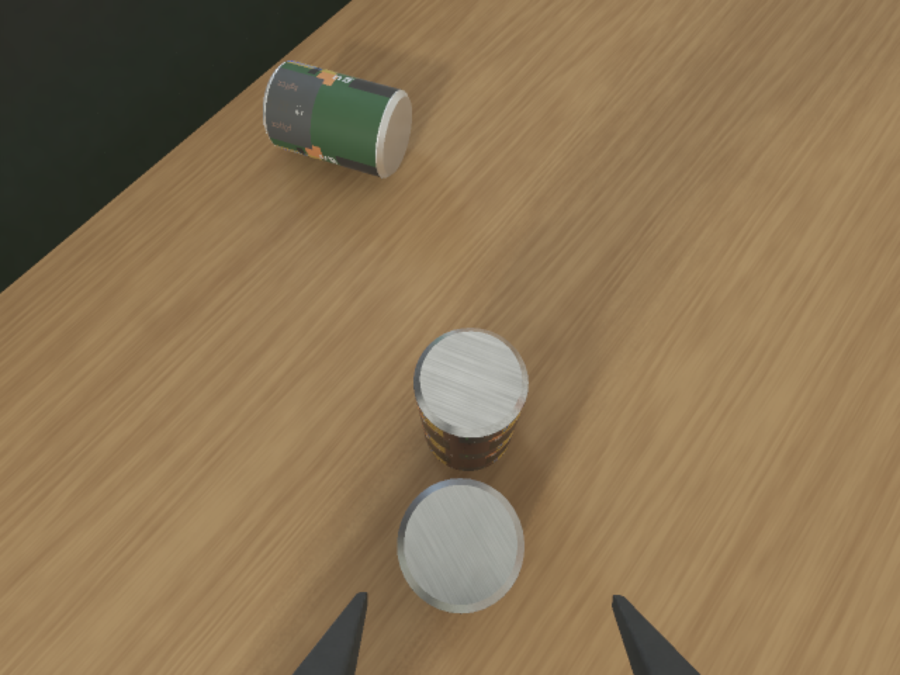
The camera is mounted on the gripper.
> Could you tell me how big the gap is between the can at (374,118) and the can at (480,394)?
19 cm
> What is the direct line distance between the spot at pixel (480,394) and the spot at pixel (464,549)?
8 cm
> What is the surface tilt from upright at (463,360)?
90°
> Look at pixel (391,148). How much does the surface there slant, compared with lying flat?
90°
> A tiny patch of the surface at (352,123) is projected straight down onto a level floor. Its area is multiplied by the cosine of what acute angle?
37°
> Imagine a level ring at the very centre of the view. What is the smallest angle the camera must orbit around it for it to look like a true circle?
22°
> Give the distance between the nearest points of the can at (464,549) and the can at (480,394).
2 cm
